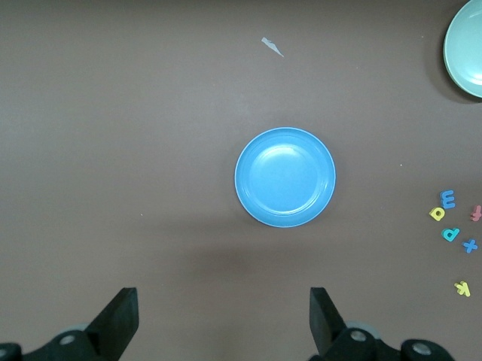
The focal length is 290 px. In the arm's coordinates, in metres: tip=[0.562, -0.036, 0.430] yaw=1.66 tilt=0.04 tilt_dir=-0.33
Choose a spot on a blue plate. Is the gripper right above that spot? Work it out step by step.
Blue plate: pixel (285, 177)
Spot straight below the gripper: (242, 188)
Offset right in the image ≈ 0.086 m
Offset up in the image ≈ 0.019 m
Image right, in the arm's axes = (cos(yaw), sin(yaw)) = (cos(1.66), sin(1.66)) = (-0.089, 0.996)
Image up, in the arm's axes = (-sin(yaw), cos(yaw)) = (-0.996, -0.089)
Move = offset right × image right + offset up × image up = 0.086 × (-0.089, 0.996) + 0.019 × (-0.996, -0.089) = (-0.027, 0.084) m
New position = tip + move = (0.562, -0.036) + (-0.027, 0.084) = (0.535, 0.048) m
Length of the move = √((-0.027)² + 0.084²) = 0.088 m
Lined up (within 0.02 m)? 0.088 ≥ 0.02, so no
